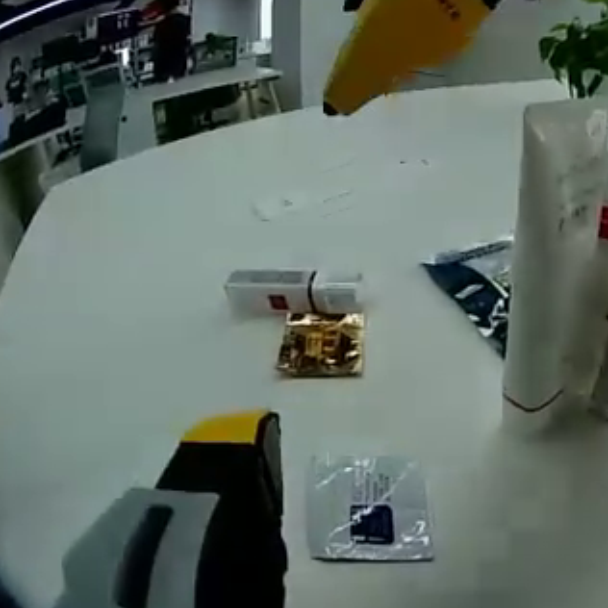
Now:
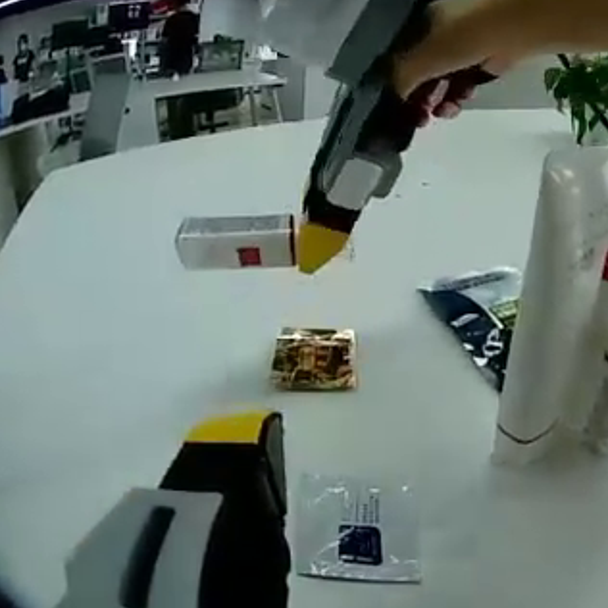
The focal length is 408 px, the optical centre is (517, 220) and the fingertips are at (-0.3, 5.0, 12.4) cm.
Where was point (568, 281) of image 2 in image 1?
[560, 239]
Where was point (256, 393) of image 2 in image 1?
[263, 381]
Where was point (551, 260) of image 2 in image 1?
[540, 217]
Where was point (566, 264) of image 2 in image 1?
[557, 221]
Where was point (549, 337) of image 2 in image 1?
[546, 298]
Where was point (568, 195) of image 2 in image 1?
[553, 149]
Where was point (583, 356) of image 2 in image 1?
[584, 317]
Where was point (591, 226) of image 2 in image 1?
[581, 181]
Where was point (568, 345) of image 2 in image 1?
[567, 305]
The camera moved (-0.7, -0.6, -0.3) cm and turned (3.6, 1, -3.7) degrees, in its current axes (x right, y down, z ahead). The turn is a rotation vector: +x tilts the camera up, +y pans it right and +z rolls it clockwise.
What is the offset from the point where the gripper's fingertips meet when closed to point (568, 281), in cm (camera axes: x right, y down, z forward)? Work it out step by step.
In image 1: (560, 239)
Lens distortion: small
Without the rotation = (560, 239) rotated by (-3.6, -1, 3.7) degrees = (551, 267)
Parallax in x = 551 − 568 = -17 px
Pixels from centre = 551 − 517 = 34 px
Depth = (focal length × move right − pixels from centre × move ahead) / parallax = (408 × (-0.7) − 34 × (-0.3)) / (-17) = (-285.6 − (-10.2)) / (-17) = -275.4 / (-17) = 16.2 cm
Right of the camera = (x − centre x) × depth / focal length = (568 − 517) × 16.2 / 408 = 2.0 cm
Down from the camera = (y − centre y) × depth / focal length = (281 − 220) × 16.2 / 408 = 2.4 cm
Offset = (right, down, depth) − fingertips = (2.0, 2.4, 16.2) − (-0.3, 5.0, 12.4) = (2.3, -2.6, 3.8) cm
If I closed now, would that point be between the fingertips? no
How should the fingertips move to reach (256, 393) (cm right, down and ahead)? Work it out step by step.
In image 1: (263, 381)
Lens distortion: too large to triangulate
Estimated depth ≈ 21.7 cm
Right of the camera ≈ -17.7 cm
Down from the camera ≈ 11.7 cm
Offset = (right, down, depth) − fingertips = (-17.7, 11.7, 21.7) − (-0.3, 5.0, 12.4) = (-17.4, 6.7, 9.3) cm
If I closed now, would that point be between the fingertips? no
